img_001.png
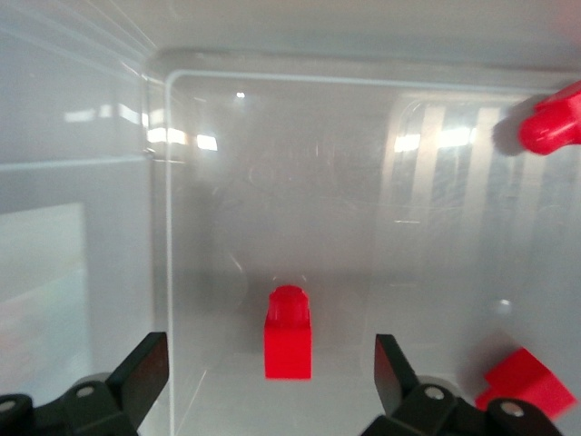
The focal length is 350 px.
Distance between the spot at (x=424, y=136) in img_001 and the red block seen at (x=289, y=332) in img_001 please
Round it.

16 centimetres.

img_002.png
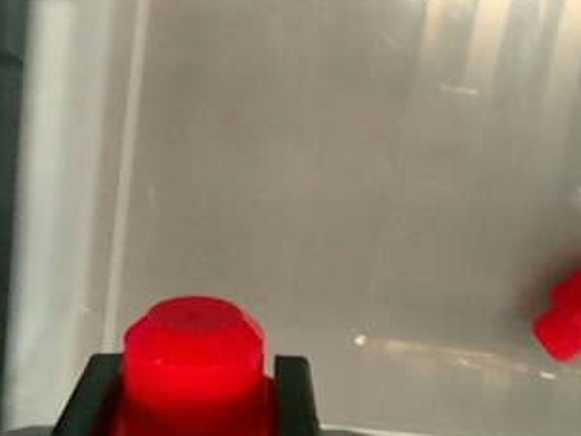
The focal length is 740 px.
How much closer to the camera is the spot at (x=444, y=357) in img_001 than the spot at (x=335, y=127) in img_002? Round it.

12 centimetres.

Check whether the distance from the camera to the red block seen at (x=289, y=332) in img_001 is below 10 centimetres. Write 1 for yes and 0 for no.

0

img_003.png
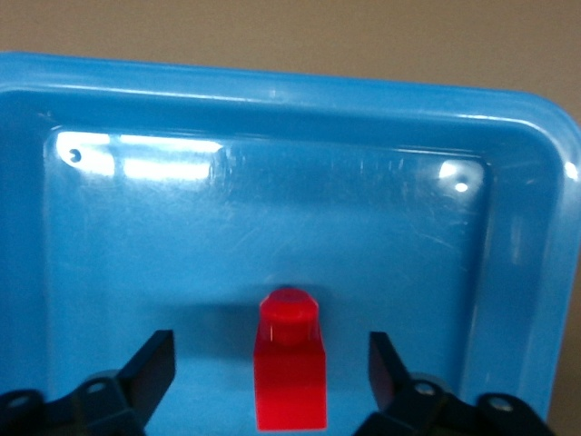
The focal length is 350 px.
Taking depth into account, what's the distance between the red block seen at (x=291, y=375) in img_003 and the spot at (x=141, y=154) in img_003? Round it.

12 centimetres.

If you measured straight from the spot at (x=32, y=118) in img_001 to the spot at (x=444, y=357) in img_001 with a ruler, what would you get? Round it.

30 centimetres.

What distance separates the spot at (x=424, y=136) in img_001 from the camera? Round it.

23 centimetres.

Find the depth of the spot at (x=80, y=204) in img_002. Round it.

39 centimetres.

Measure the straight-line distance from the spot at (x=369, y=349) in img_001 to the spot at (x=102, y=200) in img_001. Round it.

21 centimetres.

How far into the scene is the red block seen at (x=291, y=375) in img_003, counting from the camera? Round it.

15 centimetres.

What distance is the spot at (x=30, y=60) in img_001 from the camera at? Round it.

15 centimetres.

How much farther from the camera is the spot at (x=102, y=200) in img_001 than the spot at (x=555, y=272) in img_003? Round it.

7 centimetres.

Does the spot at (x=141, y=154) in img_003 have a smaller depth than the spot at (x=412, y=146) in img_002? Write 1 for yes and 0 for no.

1

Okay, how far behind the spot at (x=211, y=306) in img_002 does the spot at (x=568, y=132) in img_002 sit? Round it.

25 centimetres.

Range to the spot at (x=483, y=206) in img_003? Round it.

17 centimetres.

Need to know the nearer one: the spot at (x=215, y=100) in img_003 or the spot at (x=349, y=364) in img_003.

The spot at (x=215, y=100) in img_003.

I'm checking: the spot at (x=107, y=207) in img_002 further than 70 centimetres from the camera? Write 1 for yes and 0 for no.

0

